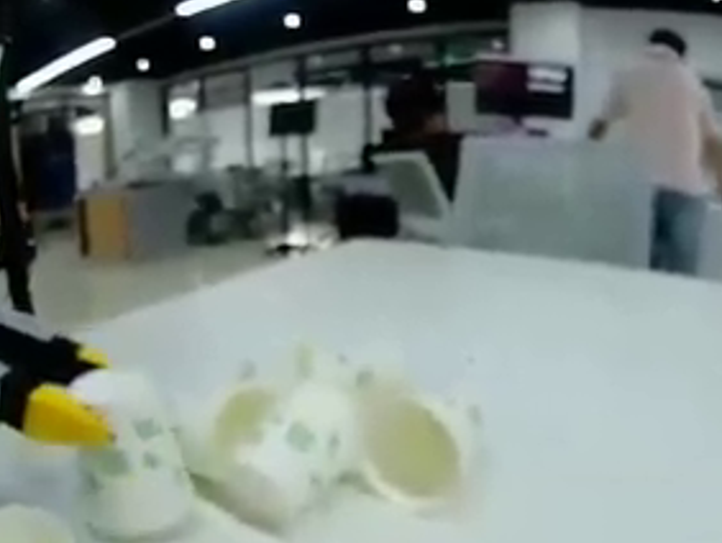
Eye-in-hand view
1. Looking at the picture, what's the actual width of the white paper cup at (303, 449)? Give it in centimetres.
5.7
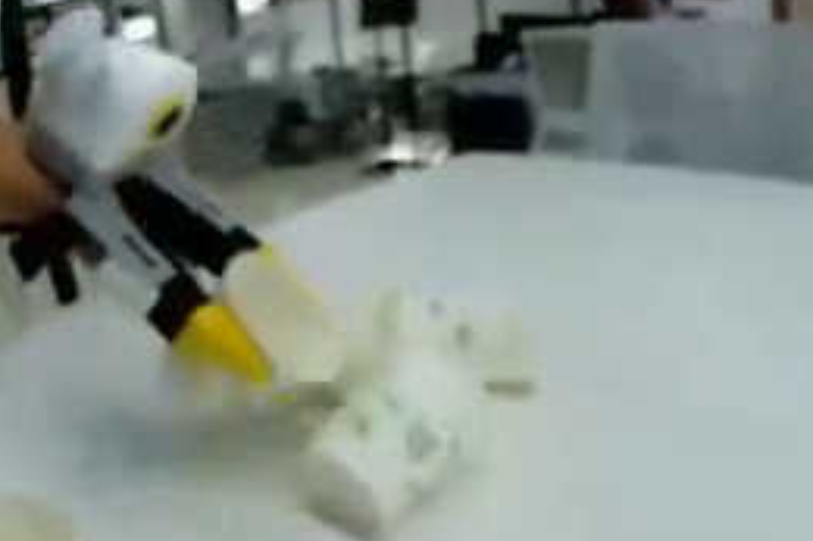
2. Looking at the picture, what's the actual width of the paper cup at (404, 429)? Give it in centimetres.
6.5
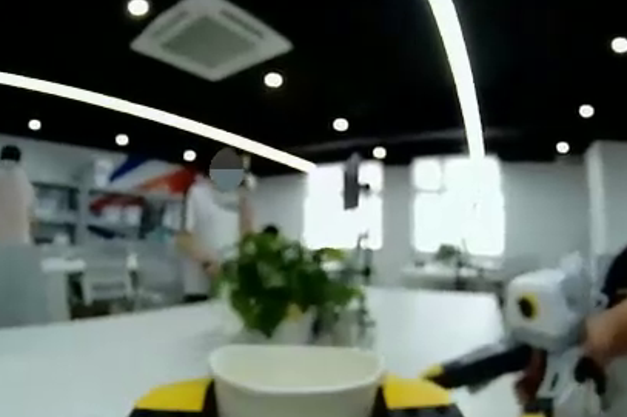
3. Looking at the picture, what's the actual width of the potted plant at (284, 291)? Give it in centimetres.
29.7
